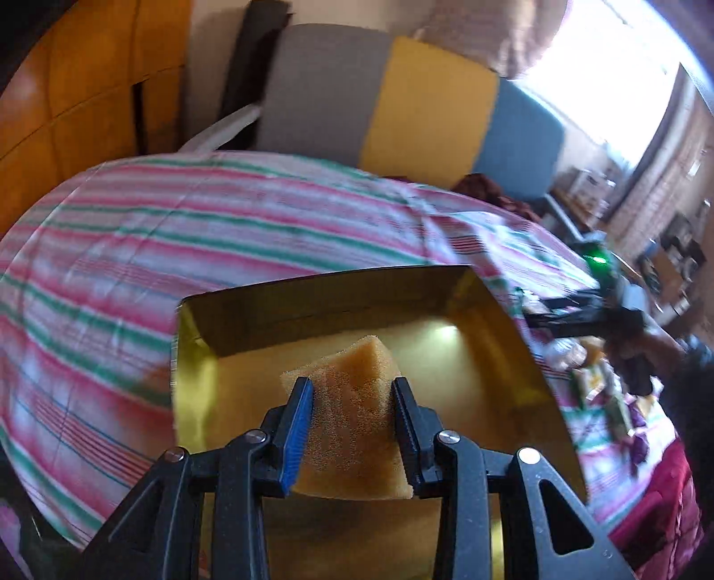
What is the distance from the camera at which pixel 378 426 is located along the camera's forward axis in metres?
0.106

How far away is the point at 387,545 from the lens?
144 mm

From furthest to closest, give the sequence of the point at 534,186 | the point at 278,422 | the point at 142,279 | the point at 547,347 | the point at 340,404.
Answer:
the point at 534,186
the point at 547,347
the point at 142,279
the point at 340,404
the point at 278,422

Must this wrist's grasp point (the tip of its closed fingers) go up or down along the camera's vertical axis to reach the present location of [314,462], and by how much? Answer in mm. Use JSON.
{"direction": "down", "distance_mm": 29}

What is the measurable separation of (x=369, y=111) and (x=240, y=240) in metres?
0.716

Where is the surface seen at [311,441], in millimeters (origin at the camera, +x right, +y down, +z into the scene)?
(-17, 56, 108)

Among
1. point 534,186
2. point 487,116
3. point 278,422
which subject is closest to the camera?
point 278,422

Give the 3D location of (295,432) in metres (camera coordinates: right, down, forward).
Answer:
(-0.018, 0.040, 0.082)

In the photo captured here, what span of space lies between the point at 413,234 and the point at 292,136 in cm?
69.2

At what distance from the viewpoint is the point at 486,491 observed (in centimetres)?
5.0

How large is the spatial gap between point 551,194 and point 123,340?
1.535m

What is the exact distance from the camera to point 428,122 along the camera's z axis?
0.710 metres

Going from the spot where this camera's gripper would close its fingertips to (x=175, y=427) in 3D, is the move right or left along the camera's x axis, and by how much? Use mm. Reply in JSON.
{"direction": "left", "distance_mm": 98}

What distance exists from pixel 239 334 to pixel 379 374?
0.147 metres

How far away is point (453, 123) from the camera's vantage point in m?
0.701

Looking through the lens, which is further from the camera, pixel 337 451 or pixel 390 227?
pixel 390 227

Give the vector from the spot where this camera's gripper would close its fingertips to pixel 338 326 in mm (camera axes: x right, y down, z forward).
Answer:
(-11, -21, 112)

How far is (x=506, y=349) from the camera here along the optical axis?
232mm

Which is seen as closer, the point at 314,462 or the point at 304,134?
the point at 314,462

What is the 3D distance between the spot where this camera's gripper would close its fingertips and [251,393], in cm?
10.2

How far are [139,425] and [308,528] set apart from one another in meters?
0.149

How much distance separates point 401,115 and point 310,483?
939 millimetres

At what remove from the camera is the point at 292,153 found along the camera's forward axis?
0.806m

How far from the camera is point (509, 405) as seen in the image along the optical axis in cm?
22.5

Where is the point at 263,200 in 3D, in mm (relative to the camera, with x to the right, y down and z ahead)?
(-117, -150, 336)

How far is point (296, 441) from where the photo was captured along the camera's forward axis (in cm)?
8.2

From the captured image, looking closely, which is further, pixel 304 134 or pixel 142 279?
pixel 304 134
